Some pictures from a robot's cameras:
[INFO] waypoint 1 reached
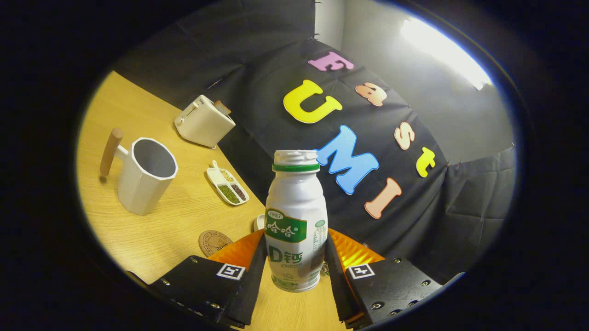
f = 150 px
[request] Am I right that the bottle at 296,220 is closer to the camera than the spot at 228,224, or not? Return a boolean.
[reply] True
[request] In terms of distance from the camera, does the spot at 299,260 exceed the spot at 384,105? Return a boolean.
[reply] False
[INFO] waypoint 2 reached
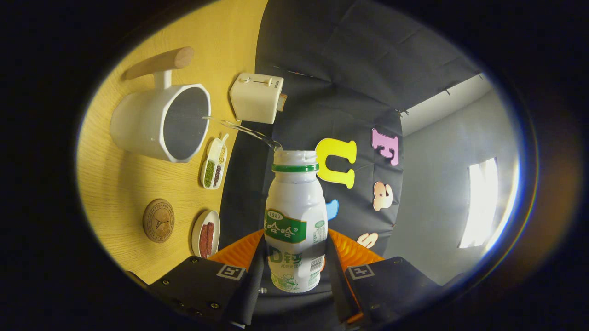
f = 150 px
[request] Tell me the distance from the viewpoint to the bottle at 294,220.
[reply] Approximately 10.2 cm
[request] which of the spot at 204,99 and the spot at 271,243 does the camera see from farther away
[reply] The spot at 204,99
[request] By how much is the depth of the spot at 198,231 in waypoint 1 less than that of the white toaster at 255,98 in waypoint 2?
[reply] 30.0 cm
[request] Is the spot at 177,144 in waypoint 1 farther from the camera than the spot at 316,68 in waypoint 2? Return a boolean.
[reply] False
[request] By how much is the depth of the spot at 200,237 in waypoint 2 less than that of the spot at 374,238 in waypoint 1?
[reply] 46.3 cm
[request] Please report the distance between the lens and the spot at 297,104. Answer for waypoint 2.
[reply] Approximately 108.5 cm
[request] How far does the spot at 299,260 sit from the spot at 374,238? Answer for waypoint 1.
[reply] Approximately 96.6 cm
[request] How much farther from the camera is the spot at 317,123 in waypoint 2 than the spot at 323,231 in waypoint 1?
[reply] 98.5 cm
